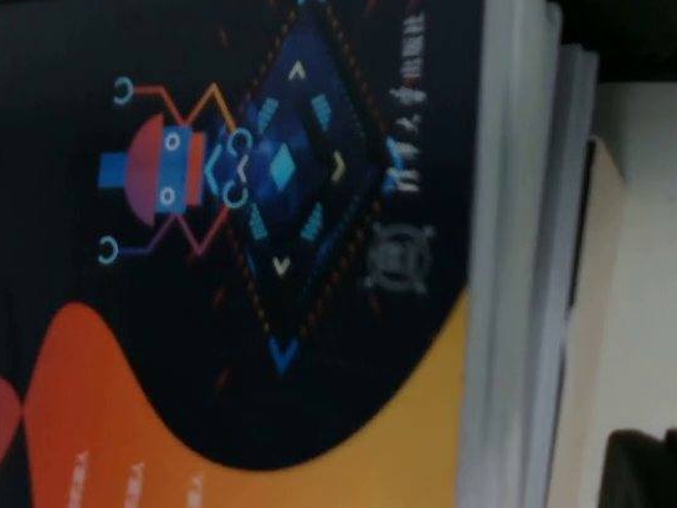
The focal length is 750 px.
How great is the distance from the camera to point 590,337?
0.711ft

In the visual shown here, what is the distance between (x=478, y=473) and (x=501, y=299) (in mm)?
39

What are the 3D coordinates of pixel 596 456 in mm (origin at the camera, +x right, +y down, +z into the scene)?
(77, 61, 223)

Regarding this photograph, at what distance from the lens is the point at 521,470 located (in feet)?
0.608

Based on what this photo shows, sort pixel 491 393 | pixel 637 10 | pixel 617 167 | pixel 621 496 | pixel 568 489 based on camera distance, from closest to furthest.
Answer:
1. pixel 621 496
2. pixel 491 393
3. pixel 637 10
4. pixel 568 489
5. pixel 617 167

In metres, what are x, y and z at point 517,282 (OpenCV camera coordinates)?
(0.041, 0.007, 0.174)

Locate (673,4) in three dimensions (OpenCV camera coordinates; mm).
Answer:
(82, -61, 187)

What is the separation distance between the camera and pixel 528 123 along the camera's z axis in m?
0.177

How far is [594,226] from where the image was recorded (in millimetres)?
208

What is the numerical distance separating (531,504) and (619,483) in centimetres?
8.6

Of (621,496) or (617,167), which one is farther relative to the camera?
(617,167)

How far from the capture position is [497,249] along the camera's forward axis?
0.547 feet

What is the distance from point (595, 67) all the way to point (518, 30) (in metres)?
0.053

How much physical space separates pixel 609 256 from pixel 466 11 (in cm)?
9.4

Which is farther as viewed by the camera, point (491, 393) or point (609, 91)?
point (609, 91)

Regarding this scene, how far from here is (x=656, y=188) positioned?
0.230 meters

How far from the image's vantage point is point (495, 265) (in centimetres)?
16.6

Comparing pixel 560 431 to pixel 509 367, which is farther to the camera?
pixel 560 431

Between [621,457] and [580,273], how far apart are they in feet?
0.332

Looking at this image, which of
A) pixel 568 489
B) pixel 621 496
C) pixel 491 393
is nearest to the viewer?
pixel 621 496

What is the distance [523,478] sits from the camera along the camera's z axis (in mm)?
186

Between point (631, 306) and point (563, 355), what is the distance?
0.044m

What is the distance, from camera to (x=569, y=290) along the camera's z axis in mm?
198
